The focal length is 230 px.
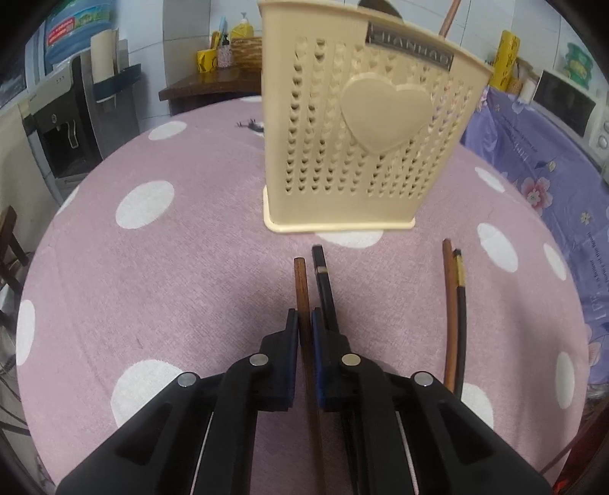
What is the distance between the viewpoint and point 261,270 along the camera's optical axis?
0.15m

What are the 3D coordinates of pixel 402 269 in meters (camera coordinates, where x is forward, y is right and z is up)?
(0.166, 0.073, -0.010)

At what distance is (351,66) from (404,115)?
0.139ft

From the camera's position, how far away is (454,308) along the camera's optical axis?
0.14m

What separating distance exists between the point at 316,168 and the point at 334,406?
128 mm

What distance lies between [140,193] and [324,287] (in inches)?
8.24

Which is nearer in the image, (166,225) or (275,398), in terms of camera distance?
(275,398)

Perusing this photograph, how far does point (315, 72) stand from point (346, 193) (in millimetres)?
86

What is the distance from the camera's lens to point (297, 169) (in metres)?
0.14

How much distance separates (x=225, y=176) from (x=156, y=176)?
87mm

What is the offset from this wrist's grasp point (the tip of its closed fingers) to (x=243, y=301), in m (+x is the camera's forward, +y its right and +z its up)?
(0.009, -0.038, 0.006)

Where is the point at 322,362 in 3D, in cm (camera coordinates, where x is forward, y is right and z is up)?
(7.9, 0.7, -3.9)

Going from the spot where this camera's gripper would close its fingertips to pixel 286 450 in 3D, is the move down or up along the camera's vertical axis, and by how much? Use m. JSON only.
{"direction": "down", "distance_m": 0.065}

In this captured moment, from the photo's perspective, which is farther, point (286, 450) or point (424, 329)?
point (424, 329)

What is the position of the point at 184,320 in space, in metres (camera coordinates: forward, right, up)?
(0.127, -0.075, -0.040)

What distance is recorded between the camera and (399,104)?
0.10m

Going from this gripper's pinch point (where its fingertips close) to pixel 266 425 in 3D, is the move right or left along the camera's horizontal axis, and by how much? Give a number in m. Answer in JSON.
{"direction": "left", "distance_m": 0.020}

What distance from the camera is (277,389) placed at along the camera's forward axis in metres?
0.07

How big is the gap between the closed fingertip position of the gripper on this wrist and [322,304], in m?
0.01

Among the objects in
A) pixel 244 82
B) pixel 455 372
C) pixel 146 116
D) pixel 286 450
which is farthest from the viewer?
pixel 146 116

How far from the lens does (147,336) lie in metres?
0.12

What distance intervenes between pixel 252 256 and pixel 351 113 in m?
0.11

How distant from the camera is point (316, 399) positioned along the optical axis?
0.10 m

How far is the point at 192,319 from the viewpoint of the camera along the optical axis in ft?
0.42

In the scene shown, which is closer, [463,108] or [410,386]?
[410,386]

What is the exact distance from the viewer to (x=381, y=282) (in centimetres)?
15.7

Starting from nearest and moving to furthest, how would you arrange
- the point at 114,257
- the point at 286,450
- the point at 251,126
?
the point at 286,450
the point at 114,257
the point at 251,126
